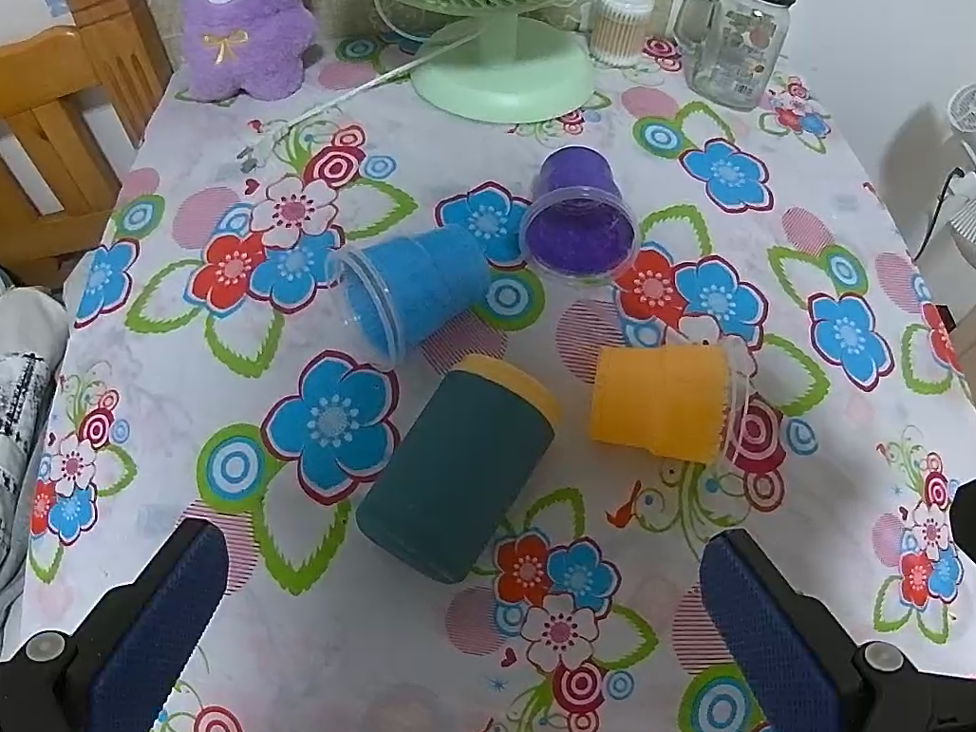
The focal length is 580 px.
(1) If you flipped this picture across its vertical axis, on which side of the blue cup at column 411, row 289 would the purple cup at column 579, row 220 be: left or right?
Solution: left
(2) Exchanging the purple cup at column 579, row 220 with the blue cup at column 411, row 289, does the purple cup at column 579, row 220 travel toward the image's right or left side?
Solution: left
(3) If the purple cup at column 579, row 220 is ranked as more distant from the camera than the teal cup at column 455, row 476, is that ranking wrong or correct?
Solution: correct
